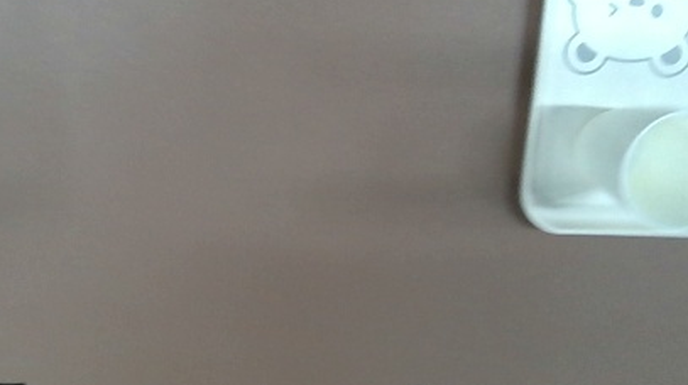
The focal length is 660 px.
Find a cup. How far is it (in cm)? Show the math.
Location: (671, 166)
Edges: (658, 227), (661, 110)
Apparent size = √((661 - 658)² + (227 - 110)²) = 117 px
Real size ≈ 7.4 cm
Depth = focal length · real size / apparent size = 660 · 7.4 / 117 = 41.7 cm
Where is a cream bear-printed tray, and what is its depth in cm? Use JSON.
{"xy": [668, 16], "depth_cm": 46.2}
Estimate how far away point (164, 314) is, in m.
0.510
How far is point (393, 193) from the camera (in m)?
0.491
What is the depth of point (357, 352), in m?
0.519
